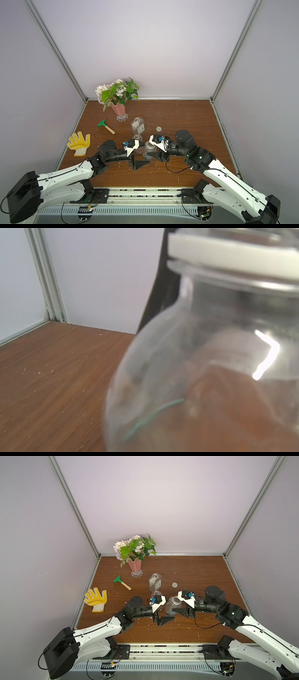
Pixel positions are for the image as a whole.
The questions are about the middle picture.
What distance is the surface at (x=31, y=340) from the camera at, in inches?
29.2 inches
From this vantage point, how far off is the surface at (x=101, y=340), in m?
0.713 meters
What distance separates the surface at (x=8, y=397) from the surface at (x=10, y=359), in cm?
14.4 centimeters
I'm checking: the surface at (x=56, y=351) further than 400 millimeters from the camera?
yes
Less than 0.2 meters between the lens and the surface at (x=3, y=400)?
no
